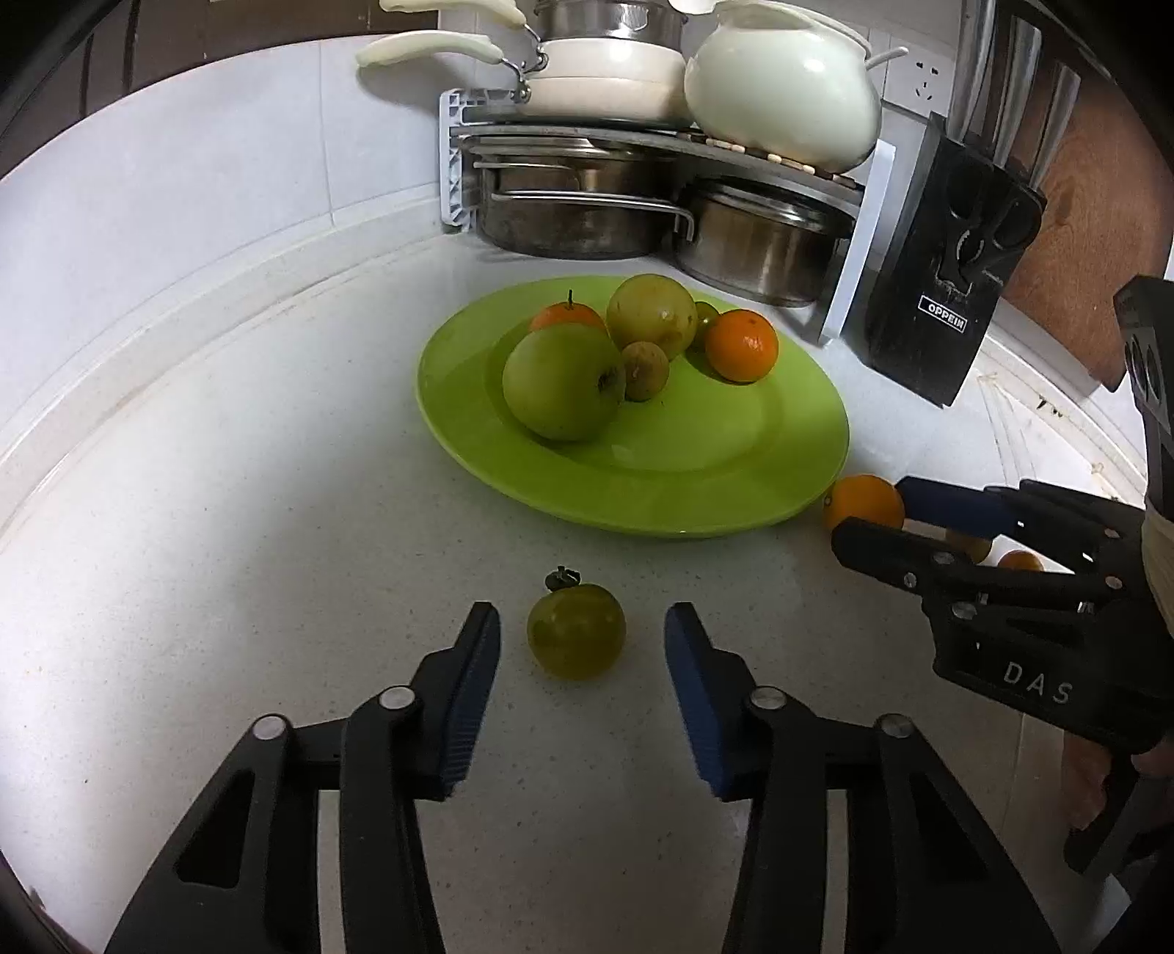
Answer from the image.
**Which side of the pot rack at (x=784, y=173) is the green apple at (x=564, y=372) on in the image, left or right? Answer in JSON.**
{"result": "left"}

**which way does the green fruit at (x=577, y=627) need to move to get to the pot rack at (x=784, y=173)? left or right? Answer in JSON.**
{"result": "right"}

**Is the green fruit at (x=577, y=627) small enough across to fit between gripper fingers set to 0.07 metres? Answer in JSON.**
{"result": true}

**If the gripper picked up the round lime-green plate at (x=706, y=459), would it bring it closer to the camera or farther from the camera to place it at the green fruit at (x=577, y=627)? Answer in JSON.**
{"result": "closer"}

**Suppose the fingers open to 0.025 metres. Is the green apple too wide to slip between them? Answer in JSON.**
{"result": true}

